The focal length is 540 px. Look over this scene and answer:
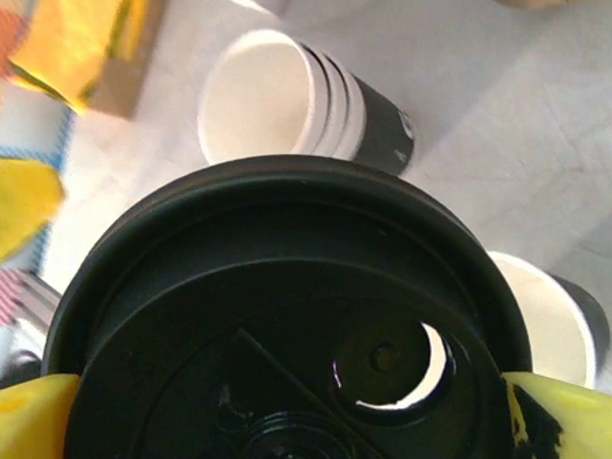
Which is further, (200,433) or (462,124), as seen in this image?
(462,124)

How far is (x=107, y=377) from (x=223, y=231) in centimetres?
2.7

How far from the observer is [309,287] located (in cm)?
7.6

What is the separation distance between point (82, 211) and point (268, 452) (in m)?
0.658

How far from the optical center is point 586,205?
12.64 inches

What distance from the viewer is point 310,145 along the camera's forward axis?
0.282 metres

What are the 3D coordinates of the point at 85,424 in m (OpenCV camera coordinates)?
(-0.033, 0.029, 0.080)

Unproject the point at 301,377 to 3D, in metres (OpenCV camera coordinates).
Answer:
(-0.001, 0.022, 0.083)

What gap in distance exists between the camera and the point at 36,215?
0.808 feet

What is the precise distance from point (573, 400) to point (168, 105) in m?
0.555

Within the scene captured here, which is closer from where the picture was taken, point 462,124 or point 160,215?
point 160,215

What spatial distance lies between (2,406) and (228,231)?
0.137ft

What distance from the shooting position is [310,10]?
460 millimetres

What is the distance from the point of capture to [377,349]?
3.29 inches

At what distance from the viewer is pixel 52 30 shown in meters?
0.644

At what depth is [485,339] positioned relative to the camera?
95mm

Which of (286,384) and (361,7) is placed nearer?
(286,384)

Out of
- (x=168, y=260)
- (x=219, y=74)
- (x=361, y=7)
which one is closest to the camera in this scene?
(x=168, y=260)

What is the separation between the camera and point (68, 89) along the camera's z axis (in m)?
0.600

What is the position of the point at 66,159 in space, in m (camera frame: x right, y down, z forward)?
(-0.328, -0.096, 0.714)

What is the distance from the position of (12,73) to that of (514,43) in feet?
2.066

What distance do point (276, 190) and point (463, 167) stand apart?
308 millimetres

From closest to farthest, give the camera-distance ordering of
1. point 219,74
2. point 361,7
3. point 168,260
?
point 168,260 < point 219,74 < point 361,7
